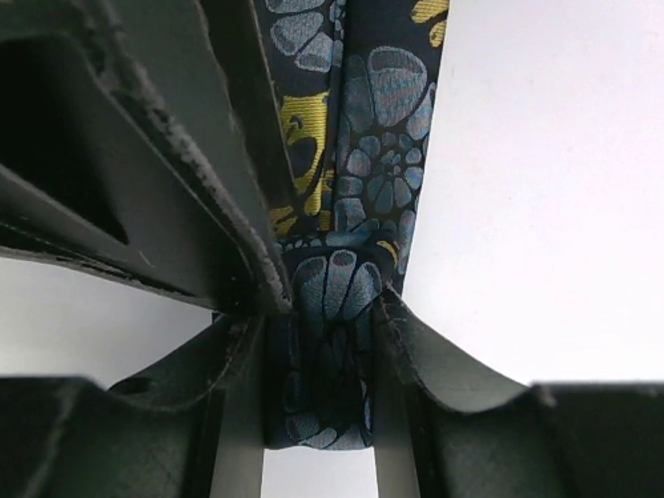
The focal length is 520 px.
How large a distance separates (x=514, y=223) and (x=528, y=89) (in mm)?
38

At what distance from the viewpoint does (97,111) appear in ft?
0.179

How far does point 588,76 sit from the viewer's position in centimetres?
14.6

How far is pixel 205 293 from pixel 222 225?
2.0 cm

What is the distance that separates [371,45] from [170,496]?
103 millimetres

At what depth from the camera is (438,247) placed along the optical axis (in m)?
0.157

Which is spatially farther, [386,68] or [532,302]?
[532,302]

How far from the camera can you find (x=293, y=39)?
0.118m

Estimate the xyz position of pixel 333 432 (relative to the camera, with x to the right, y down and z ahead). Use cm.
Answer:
(0.0, 4.1, 12.1)

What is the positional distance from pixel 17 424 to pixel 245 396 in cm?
4.9

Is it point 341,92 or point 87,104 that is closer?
point 87,104

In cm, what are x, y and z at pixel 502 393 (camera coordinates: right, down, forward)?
(2.3, 2.0, 7.2)

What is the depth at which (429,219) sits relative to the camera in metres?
0.155

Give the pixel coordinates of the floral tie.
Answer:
(382, 103)

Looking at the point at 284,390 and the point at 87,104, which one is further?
the point at 284,390

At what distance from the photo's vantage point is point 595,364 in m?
0.167

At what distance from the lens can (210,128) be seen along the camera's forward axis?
0.063 meters

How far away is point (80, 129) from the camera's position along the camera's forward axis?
0.186 feet
